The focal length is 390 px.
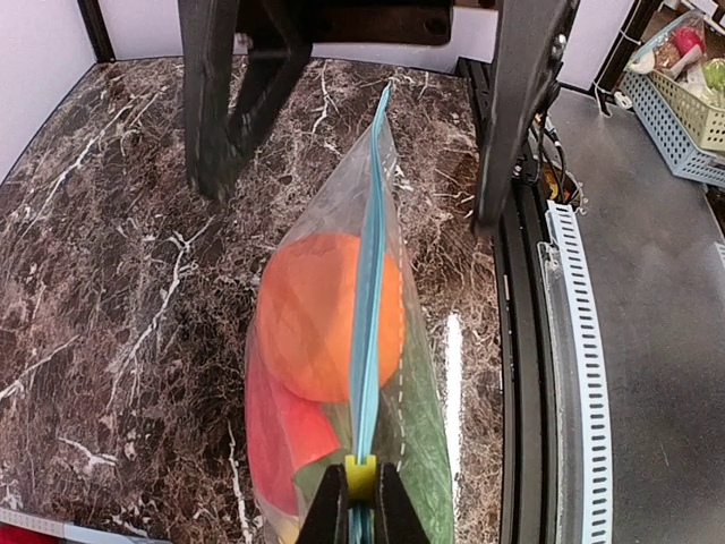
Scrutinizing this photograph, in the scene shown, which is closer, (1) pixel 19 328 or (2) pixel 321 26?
(2) pixel 321 26

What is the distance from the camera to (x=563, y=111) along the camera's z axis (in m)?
0.570

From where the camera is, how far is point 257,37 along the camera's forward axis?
112 millimetres

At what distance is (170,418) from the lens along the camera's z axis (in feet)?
0.981

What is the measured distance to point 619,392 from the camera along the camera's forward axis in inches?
13.13

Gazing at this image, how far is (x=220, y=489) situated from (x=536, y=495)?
275mm

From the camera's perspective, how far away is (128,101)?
50.8 centimetres

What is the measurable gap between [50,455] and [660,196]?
2.891 ft

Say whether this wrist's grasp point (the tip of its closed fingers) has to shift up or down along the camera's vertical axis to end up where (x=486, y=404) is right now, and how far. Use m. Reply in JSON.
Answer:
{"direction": "down", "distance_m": 0.064}

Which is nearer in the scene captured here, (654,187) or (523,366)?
(523,366)

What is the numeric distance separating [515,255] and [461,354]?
13.7 centimetres

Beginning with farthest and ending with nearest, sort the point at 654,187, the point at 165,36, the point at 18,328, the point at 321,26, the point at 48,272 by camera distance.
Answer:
the point at 165,36, the point at 654,187, the point at 48,272, the point at 18,328, the point at 321,26

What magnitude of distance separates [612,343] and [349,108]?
45.2cm

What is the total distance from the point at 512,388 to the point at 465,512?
0.124 m

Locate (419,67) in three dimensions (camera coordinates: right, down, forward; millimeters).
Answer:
(124, -384, 648)

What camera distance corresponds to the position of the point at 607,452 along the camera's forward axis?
0.991 feet

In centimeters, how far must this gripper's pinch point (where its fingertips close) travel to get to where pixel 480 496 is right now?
25.9

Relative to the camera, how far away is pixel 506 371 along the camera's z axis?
34.2cm

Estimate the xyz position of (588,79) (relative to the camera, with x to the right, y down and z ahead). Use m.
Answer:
(0.463, -0.381, 0.601)

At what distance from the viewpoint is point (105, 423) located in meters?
0.288

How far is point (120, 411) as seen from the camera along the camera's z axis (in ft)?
0.970

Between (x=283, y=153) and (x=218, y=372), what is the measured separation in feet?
0.896

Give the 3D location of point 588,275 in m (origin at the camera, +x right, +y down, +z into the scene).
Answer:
(0.278, 0.002, 0.402)

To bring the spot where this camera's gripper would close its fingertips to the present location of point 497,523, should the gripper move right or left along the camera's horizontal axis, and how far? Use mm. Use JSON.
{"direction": "right", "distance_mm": 123}

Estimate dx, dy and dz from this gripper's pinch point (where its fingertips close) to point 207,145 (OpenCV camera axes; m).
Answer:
(-0.039, -0.086, -0.003)

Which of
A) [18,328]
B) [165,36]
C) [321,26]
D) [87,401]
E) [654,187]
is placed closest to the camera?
[321,26]

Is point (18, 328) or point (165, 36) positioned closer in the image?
point (18, 328)
